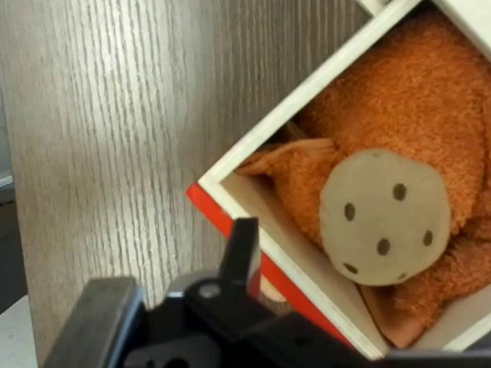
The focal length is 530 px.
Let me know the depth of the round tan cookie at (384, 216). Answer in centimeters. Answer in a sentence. Seen from the camera, the round tan cookie at (384, 216) lies at a depth of 20.0 cm.
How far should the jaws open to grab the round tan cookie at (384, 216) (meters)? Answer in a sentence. The round tan cookie at (384, 216) is approximately 0.051 m in width.
